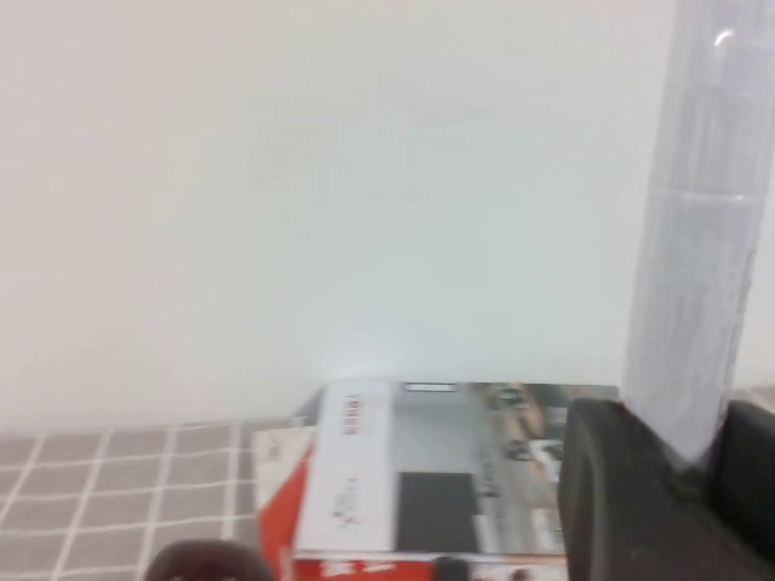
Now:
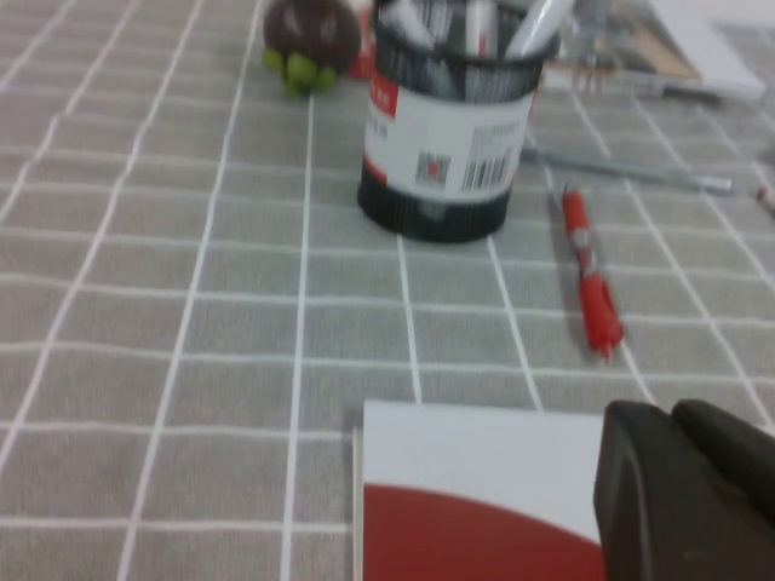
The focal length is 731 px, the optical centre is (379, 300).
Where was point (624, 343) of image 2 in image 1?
out of view
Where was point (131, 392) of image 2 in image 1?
out of view
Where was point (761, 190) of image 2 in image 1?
out of view
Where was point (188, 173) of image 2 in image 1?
out of view
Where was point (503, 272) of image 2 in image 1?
out of view
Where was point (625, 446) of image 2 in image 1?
on the gripper
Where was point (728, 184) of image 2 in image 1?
out of view
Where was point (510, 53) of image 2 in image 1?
out of view
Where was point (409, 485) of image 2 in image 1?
out of view
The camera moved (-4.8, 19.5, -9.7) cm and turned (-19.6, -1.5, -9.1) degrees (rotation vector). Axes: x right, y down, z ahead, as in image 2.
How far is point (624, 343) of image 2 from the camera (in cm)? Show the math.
Same point in image 1: out of view, so can't triangulate
Depth by eye ≈ 32.7 cm
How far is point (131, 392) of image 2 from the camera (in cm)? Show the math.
Same point in image 1: out of view, so can't triangulate
Depth by eye ≈ 27.5 cm
